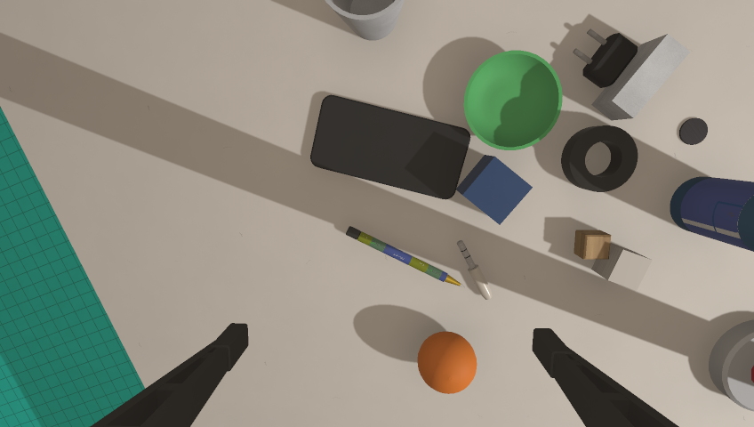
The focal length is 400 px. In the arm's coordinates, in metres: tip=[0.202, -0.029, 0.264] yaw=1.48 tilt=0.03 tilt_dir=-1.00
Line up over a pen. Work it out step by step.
Pen: pixel (401, 256)
Spot straight below the gripper: (395, 213)
Gap right in the image ≈ 0.007 m
Gap up in the image ≈ -0.042 m
Image right, in the arm's axes = (cos(yaw), sin(yaw)) = (cos(1.48), sin(1.48)) = (0.091, 0.996)
Image up, in the arm's axes = (-sin(yaw), cos(yaw)) = (-0.996, 0.091)
Move = gap right · image right + gap up · image up = 0.007 · (0.091, 0.996) + (-0.042) · (-0.996, 0.091) = (0.042, 0.003) m
New position = tip + move = (0.202, -0.029) + (0.042, 0.003) = (0.244, -0.026) m
Distance to move = √(0.042² + 0.003²) = 0.042 m
Lined up to begin with (within 0.02 m)? 0.042 ≥ 0.02, so no
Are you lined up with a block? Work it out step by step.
Block: pixel (493, 188)
Spot straight below the gripper: (395, 213)
Gap right in the image ≈ 0.085 m
Gap up in the image ≈ 0.031 m
Image right, in the arm's axes = (cos(yaw), sin(yaw)) = (cos(1.48), sin(1.48)) = (0.091, 0.996)
Image up, in the arm's axes = (-sin(yaw), cos(yaw)) = (-0.996, 0.091)
Move = gap right · image right + gap up · image up = 0.085 · (0.091, 0.996) + 0.031 · (-0.996, 0.091) = (-0.023, 0.087) m
New position = tip + move = (0.202, -0.029) + (-0.023, 0.087) = (0.179, 0.058) m
Distance to move = √((-0.023)² + 0.087²) = 0.090 m
Lined up (within 0.02 m)? 0.090 ≥ 0.02, so no
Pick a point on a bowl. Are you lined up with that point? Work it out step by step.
Bowl: pixel (513, 100)
Spot straight below the gripper: (395, 213)
Gap right in the image ≈ 0.107 m
Gap up in the image ≈ 0.107 m
Image right, in the arm's axes = (cos(yaw), sin(yaw)) = (cos(1.48), sin(1.48)) = (0.091, 0.996)
Image up, in the arm's axes = (-sin(yaw), cos(yaw)) = (-0.996, 0.091)
Move = gap right · image right + gap up · image up = 0.107 · (0.091, 0.996) + 0.107 · (-0.996, 0.091) = (-0.097, 0.116) m
New position = tip + move = (0.202, -0.029) + (-0.097, 0.116) = (0.105, 0.087) m
Distance to move = √((-0.097)² + 0.116²) = 0.151 m
Lined up (within 0.02 m)? 0.151 ≥ 0.02, so no
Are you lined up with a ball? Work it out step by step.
Ball: pixel (446, 362)
Spot straight below the gripper: (395, 213)
Gap right in the image ≈ 0.048 m
Gap up in the image ≈ -0.127 m
Image right, in the arm's axes = (cos(yaw), sin(yaw)) = (cos(1.48), sin(1.48)) = (0.091, 0.996)
Image up, in the arm's axes = (-sin(yaw), cos(yaw)) = (-0.996, 0.091)
Move = gap right · image right + gap up · image up = 0.048 · (0.091, 0.996) + (-0.127) · (-0.996, 0.091) = (0.131, 0.036) m
New position = tip + move = (0.202, -0.029) + (0.131, 0.036) = (0.333, 0.007) m
Distance to move = √(0.131² + 0.036²) = 0.136 m
Lined up (within 0.02 m)? 0.136 ≥ 0.02, so no
